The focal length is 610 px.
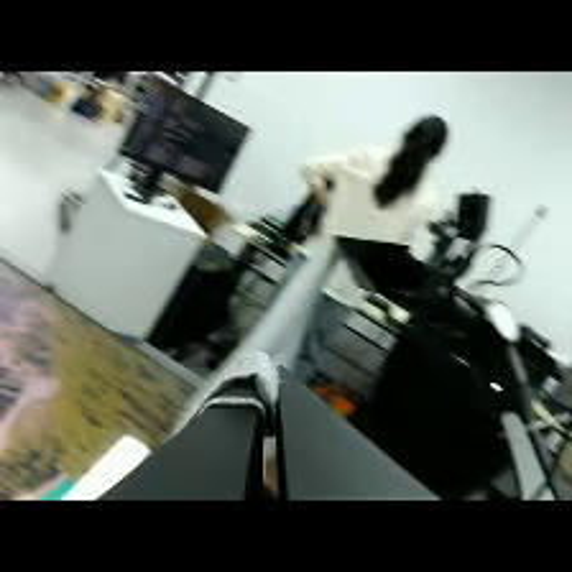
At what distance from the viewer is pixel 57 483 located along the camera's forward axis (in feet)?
2.894

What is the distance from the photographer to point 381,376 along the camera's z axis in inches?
73.49

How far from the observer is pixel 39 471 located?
88.6cm
